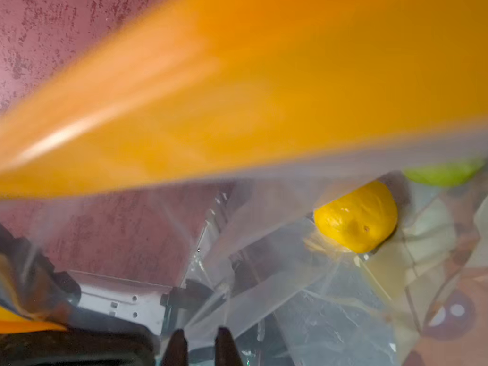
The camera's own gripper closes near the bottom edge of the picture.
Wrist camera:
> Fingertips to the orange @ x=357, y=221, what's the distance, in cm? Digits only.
25.2
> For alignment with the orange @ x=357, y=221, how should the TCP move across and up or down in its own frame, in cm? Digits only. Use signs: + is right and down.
[14.7, 8.8]
